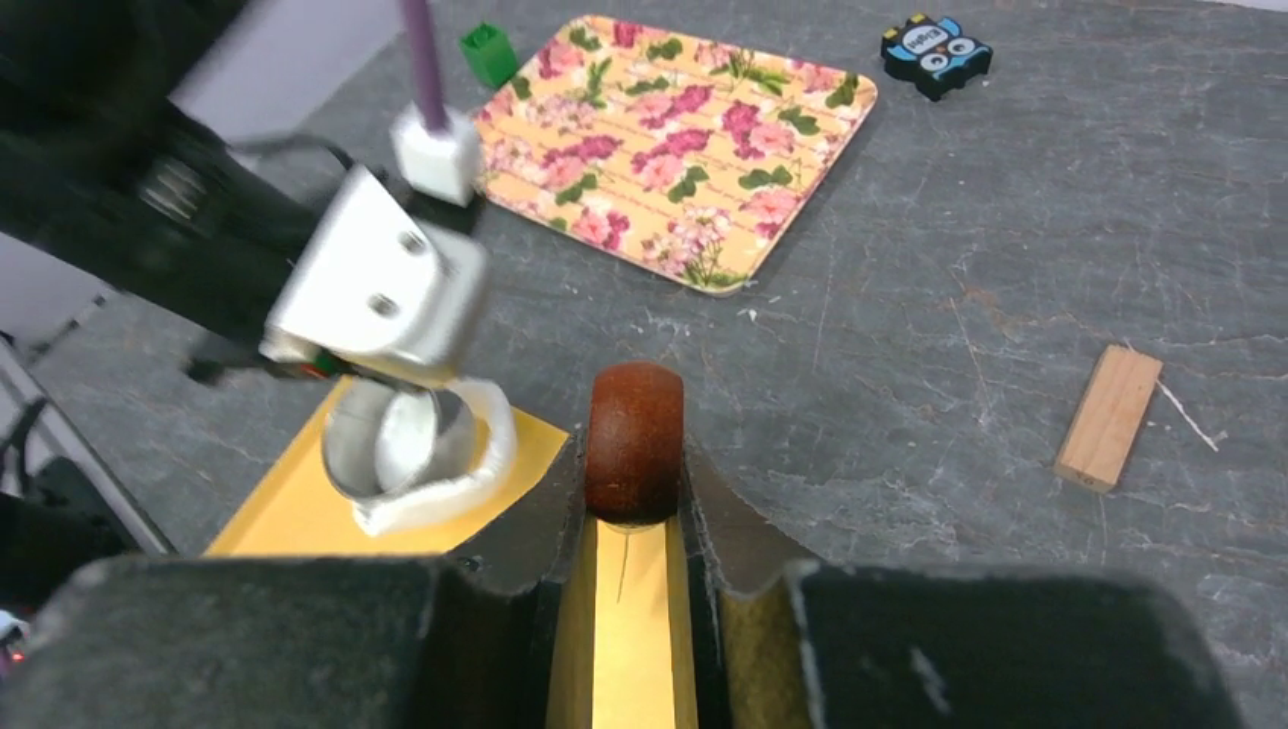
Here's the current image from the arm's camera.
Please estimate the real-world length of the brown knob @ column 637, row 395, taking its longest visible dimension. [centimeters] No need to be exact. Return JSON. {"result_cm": 3}
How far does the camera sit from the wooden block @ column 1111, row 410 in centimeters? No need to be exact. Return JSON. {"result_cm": 32}
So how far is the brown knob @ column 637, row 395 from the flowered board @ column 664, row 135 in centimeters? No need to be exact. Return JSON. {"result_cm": 44}
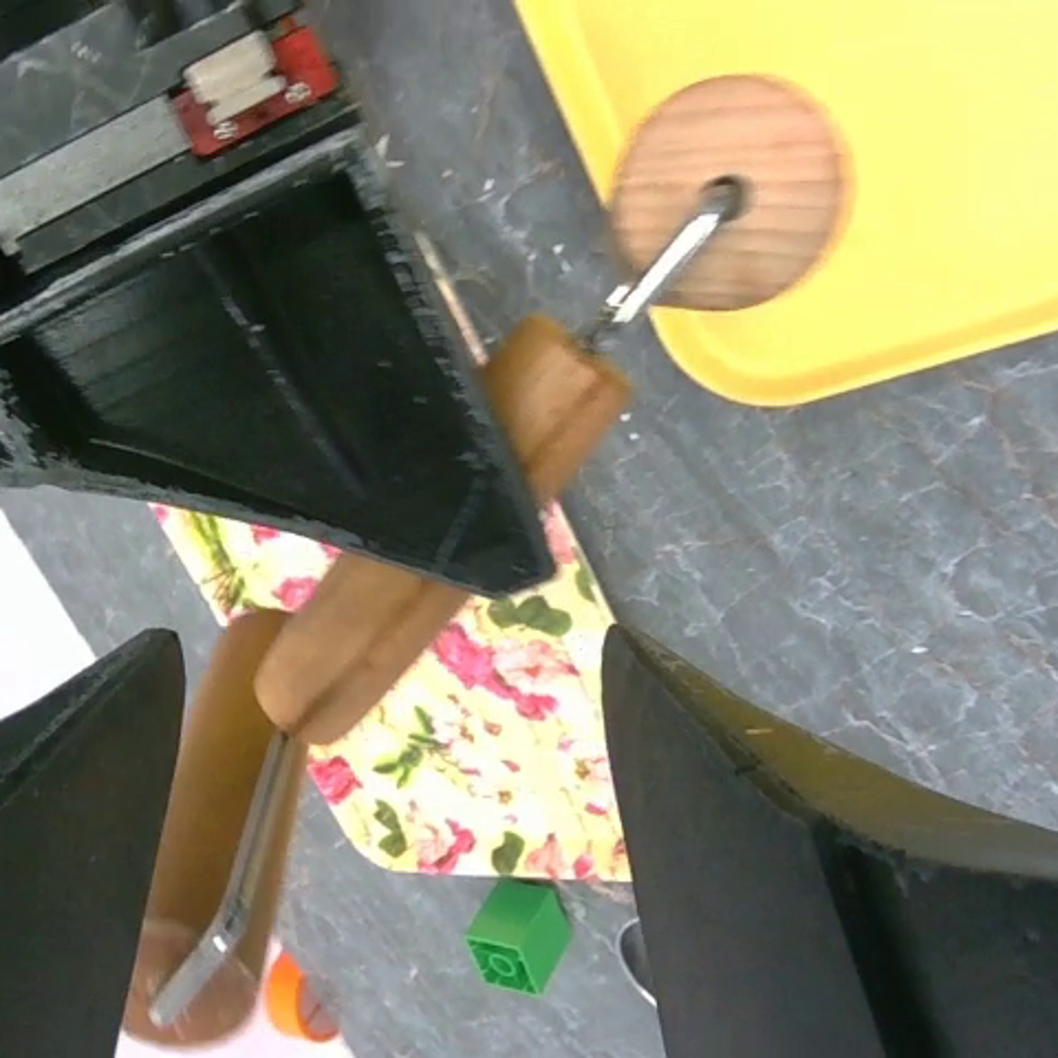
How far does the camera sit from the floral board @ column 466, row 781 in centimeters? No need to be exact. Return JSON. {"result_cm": 46}
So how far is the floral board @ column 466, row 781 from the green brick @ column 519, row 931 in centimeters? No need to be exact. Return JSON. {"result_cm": 7}
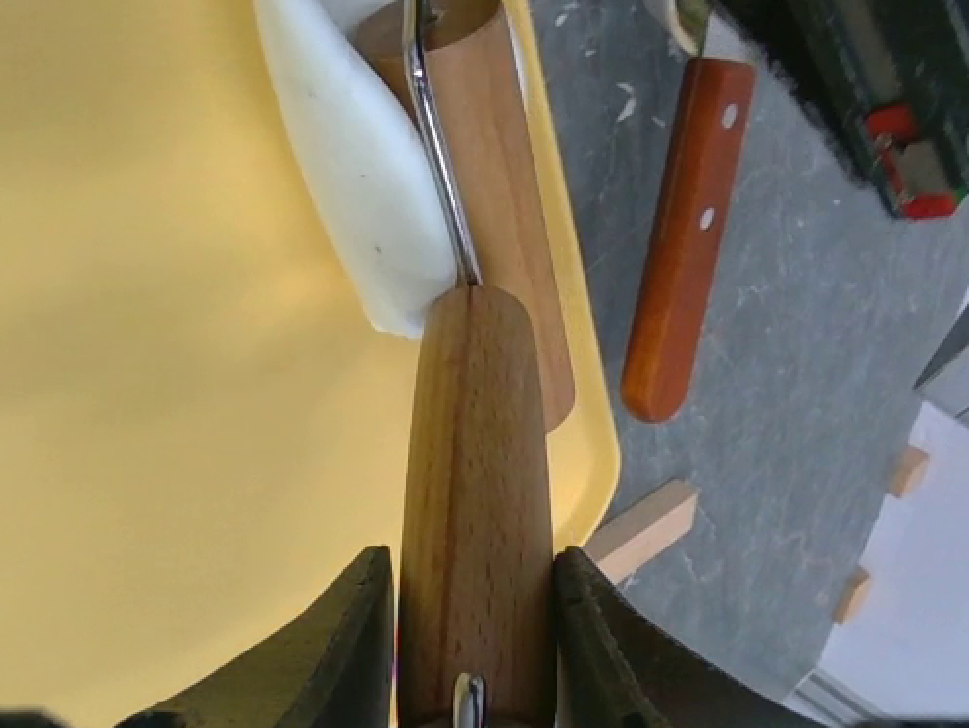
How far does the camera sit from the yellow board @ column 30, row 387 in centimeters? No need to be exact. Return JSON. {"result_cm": 18}
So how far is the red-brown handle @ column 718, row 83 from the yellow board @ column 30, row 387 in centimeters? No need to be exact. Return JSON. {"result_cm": 20}
